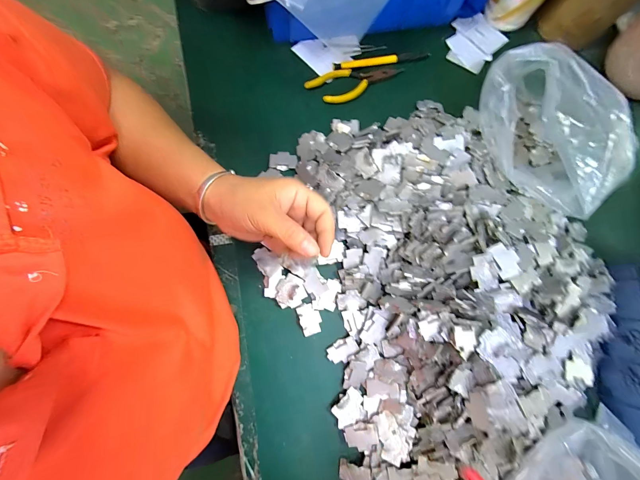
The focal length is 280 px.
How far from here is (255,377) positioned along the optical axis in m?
0.32

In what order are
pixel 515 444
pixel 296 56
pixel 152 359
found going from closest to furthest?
1. pixel 152 359
2. pixel 515 444
3. pixel 296 56

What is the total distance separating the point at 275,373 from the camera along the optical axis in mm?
324

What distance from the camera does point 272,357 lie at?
327mm

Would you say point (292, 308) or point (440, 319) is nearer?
point (440, 319)

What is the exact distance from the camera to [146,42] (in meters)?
1.28

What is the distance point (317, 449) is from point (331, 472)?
0.03 m

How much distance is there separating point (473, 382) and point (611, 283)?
0.699 ft

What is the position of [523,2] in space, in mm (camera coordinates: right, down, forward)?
(276, -320, 372)

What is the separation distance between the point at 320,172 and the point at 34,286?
0.27 metres

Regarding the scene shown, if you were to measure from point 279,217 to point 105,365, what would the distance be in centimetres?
14.7

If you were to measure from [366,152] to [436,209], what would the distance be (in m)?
0.11

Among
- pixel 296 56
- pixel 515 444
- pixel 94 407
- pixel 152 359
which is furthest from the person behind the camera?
pixel 296 56

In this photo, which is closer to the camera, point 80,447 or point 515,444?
point 80,447

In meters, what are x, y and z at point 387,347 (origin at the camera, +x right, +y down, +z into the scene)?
(0.080, 0.127, 0.325)

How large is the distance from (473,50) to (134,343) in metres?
0.55

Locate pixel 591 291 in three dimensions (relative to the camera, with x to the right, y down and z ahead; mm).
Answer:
(319, 61, 324)

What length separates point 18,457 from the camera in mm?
111

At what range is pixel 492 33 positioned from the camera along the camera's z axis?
1.333 ft

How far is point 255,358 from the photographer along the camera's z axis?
1.070ft

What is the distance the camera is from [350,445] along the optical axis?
0.30 metres

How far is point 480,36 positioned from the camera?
410mm
